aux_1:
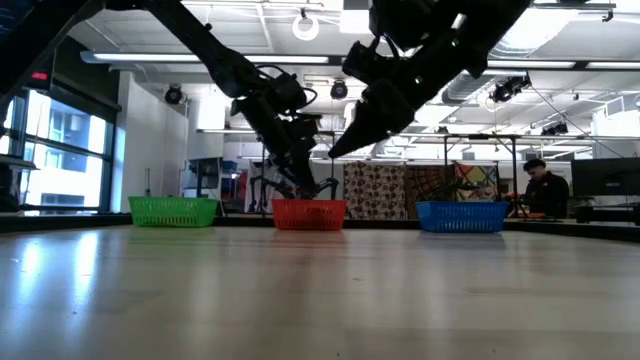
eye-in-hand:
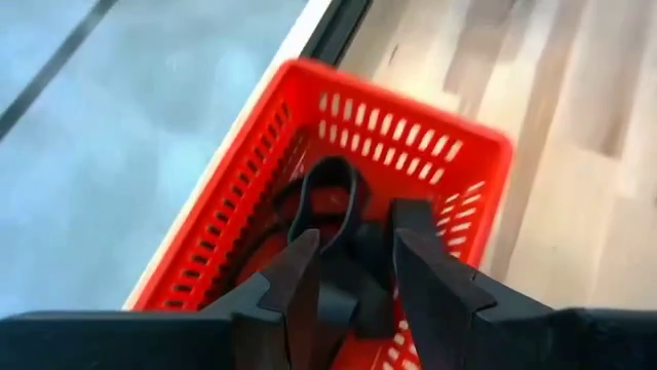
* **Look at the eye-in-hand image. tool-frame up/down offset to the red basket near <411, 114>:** Up: 35 mm
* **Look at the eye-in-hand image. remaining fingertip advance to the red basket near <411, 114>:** 56 mm
